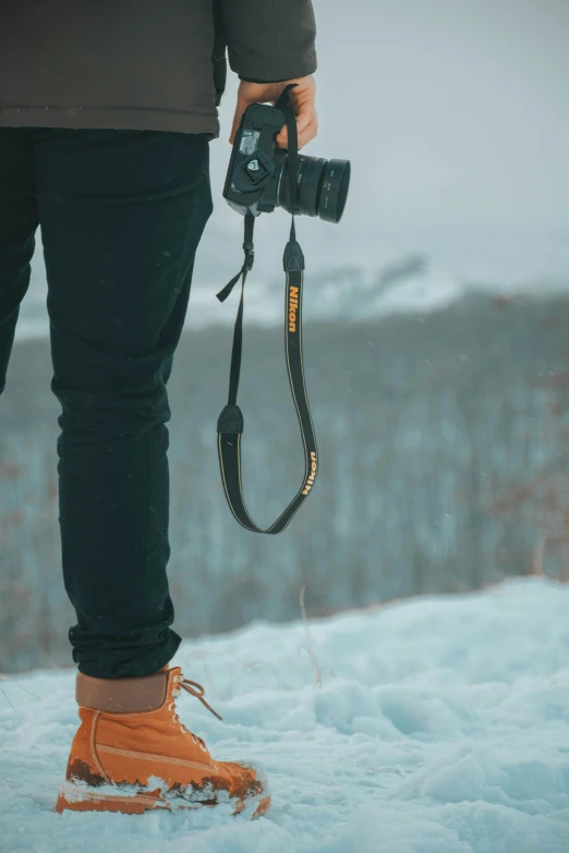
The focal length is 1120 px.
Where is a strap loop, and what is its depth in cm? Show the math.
Pixel: (292, 362)
Edge pixels: (256, 532), (292, 84)
Size in the image = √((292 - 256)² + (532 - 84)²) = 449 px
Physical size ≈ 64.6 cm
Depth = focal length · physical size / size in the image = 1120 · 64.6 / 449 = 161.1 cm
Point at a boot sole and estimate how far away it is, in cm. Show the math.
Pixel: (142, 802)
Edge pixels: (57, 800), (268, 806)
Size in the image = √((268 - 57)² + (806 - 800)²) = 211 px
Physical size ≈ 27.3 cm
Depth = focal length · physical size / size in the image = 1120 · 27.3 / 211 = 144.9 cm
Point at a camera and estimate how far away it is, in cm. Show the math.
Pixel: (273, 172)
Edge pixels: (233, 144), (342, 209)
Size in the image = √((342 - 233)² + (209 - 144)²) = 127 px
Physical size ≈ 18.2 cm
Depth = focal length · physical size / size in the image = 1120 · 18.2 / 127 = 160.5 cm
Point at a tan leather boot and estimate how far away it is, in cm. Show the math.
Pixel: (149, 753)
Edge pixels: (80, 727), (269, 799)
Size in the image = √((269 - 80)² + (799 - 727)²) = 202 px
Physical size ≈ 26.5 cm
Depth = focal length · physical size / size in the image = 1120 · 26.5 / 202 = 146.9 cm
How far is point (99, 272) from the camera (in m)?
1.42
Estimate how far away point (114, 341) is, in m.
1.44
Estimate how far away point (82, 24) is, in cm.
137.9
